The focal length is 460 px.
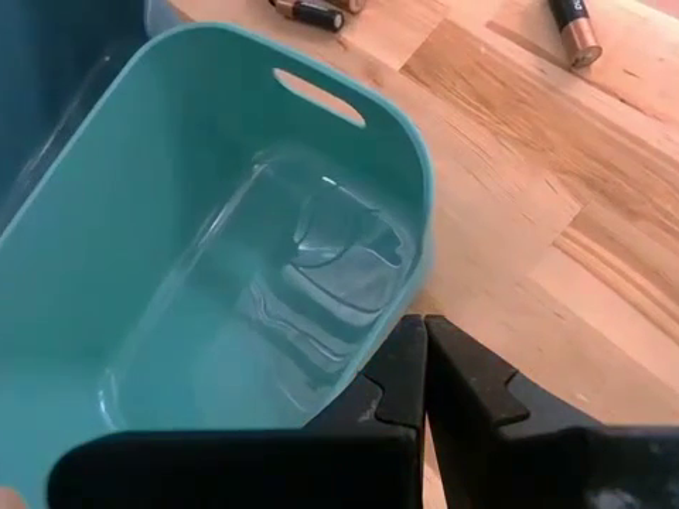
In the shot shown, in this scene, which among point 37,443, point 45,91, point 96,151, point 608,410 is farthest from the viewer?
point 45,91

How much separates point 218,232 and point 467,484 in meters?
0.208

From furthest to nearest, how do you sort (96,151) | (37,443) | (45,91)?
(45,91), (37,443), (96,151)

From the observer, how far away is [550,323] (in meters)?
0.184

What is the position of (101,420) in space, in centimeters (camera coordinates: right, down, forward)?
(-12.2, 8.6, 24.8)

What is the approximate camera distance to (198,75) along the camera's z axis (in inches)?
7.93

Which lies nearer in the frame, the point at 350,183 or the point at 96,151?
the point at 96,151

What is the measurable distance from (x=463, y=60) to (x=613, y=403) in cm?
17.4

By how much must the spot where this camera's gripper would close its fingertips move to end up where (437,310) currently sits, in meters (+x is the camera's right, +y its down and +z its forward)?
(0.023, 0.006, 0.096)

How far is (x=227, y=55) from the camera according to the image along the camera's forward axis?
0.627 feet

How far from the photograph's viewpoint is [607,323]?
17.6 centimetres

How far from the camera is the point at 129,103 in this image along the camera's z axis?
0.650 ft

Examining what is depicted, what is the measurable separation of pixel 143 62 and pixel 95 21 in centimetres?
14.0

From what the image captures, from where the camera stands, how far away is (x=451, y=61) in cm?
23.1

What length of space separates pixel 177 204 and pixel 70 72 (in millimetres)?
144

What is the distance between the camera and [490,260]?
200 millimetres

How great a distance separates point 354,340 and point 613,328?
11.0cm

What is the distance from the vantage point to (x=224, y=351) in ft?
0.773

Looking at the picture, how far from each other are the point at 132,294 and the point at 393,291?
13.5 centimetres

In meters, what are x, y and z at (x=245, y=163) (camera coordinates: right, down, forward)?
(-0.049, -0.048, 0.248)

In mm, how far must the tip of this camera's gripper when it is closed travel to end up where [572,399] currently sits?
105

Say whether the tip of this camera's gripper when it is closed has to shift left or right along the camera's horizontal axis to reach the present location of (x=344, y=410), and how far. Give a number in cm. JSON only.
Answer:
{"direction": "left", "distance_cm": 2.1}

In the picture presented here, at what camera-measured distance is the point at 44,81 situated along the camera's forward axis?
11.77 inches

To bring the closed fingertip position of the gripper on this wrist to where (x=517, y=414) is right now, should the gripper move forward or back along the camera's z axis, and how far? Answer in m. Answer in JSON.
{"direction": "back", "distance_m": 0.048}

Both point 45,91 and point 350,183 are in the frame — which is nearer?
point 350,183

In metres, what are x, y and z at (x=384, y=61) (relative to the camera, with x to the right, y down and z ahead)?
(0.025, -0.104, 0.246)

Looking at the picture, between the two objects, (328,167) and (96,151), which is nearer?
(96,151)
